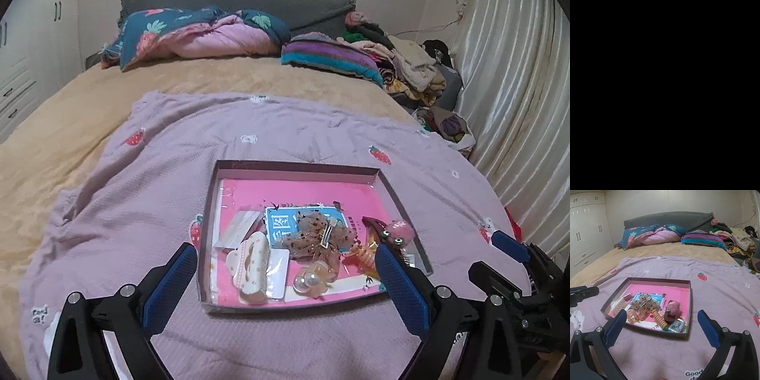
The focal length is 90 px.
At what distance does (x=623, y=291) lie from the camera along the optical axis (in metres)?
0.396

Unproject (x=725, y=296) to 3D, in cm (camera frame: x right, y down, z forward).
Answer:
(24.6, 4.5, 30.7)

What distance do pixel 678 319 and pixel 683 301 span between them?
9.9 cm

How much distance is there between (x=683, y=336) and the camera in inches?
7.91

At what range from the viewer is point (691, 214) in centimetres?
146.0

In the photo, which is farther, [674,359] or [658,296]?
[658,296]

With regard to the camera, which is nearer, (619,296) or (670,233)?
(619,296)

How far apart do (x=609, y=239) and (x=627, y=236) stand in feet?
5.553

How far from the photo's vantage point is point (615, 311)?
0.264m

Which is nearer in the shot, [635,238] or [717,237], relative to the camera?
[717,237]

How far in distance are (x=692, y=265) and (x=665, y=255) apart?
30.6cm

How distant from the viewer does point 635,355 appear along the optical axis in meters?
0.176

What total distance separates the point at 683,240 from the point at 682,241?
16mm

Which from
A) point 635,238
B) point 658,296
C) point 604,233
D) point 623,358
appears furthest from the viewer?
point 604,233

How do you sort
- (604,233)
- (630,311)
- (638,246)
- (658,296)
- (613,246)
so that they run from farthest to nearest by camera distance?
(613,246), (604,233), (638,246), (658,296), (630,311)

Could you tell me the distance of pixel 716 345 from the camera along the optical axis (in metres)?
0.057

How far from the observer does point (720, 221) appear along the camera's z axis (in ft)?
4.201

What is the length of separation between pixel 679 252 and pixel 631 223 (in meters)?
1.866

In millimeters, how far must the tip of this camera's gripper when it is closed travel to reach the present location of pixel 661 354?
149

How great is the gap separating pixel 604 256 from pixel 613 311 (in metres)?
1.347

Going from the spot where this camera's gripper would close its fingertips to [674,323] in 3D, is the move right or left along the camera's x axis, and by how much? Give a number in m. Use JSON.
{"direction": "right", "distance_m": 0.030}

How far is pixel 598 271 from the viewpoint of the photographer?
69.8cm

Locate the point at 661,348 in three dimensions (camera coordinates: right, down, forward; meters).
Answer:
(-0.008, 0.167, 0.193)

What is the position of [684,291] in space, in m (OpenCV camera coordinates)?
(0.080, 0.025, 0.368)

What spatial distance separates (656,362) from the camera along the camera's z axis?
161mm

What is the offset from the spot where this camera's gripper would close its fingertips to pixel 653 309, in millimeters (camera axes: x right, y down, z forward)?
(-32, 39, 143)

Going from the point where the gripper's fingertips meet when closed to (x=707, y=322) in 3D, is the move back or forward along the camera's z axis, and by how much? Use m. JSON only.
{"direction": "back", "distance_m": 0.044}
